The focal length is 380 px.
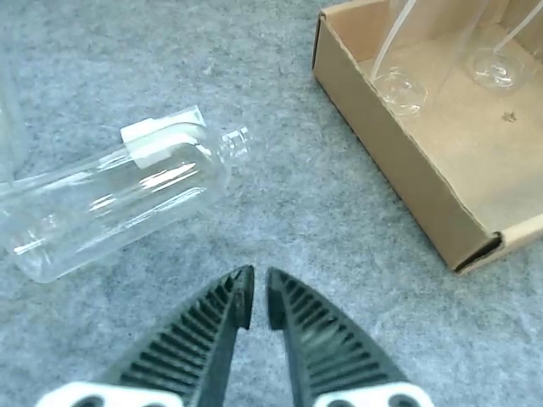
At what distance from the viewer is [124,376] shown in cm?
8.0

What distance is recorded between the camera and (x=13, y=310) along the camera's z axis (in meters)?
0.167

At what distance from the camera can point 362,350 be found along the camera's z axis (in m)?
0.091

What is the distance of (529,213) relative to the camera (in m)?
0.198

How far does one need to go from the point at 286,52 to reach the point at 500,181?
15.4 cm

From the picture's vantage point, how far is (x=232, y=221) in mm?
192

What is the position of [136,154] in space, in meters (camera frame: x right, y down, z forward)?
(-0.073, -0.025, 0.192)

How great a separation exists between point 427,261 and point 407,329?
35mm

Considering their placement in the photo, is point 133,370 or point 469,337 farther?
point 469,337

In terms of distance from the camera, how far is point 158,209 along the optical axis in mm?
195

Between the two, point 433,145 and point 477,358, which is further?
point 433,145

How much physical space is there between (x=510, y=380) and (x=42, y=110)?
277 millimetres

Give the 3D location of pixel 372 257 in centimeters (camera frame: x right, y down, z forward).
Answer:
(4.4, 2.6, 18.5)

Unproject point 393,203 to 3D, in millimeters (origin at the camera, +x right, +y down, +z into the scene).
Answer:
(58, 0, 200)

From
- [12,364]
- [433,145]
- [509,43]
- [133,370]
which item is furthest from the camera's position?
[509,43]

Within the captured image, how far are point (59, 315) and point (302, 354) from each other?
0.419 feet

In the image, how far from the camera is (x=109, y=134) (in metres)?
0.218

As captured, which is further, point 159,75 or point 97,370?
point 159,75

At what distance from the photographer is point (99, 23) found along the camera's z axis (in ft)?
0.879

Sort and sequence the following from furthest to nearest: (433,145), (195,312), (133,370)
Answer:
(433,145) > (195,312) > (133,370)

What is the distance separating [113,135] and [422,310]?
0.612 ft

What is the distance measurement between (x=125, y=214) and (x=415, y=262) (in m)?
0.145

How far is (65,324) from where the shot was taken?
0.165 metres
